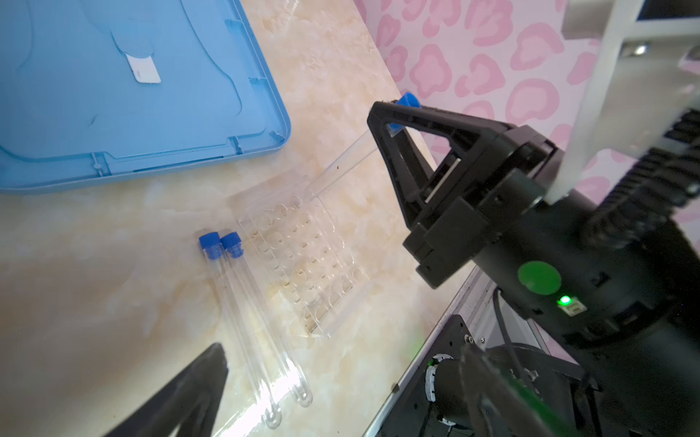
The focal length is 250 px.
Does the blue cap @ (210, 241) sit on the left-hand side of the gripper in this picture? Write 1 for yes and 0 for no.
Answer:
1
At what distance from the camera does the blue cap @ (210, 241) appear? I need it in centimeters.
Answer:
approx. 21.0 cm
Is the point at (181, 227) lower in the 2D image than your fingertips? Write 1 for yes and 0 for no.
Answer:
0
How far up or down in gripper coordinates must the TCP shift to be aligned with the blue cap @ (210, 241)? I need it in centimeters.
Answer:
2.4 cm down
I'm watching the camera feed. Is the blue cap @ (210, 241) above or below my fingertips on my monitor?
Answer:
above
